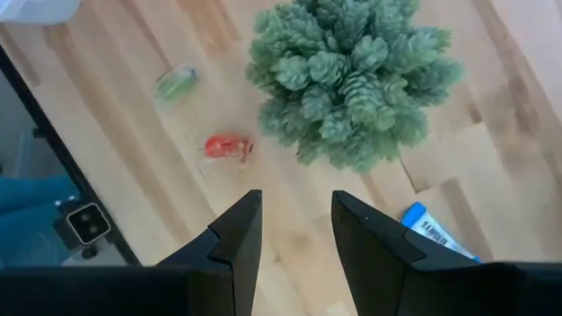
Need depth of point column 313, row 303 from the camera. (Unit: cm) Somewhere near 36.9 centimeters.
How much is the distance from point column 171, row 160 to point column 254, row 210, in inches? It's about 11.7 inches.
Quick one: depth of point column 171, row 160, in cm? Around 35.5 centimeters.
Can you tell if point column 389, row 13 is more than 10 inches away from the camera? no
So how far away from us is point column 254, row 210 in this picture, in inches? It's 3.4 inches away.
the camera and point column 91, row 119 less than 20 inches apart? yes
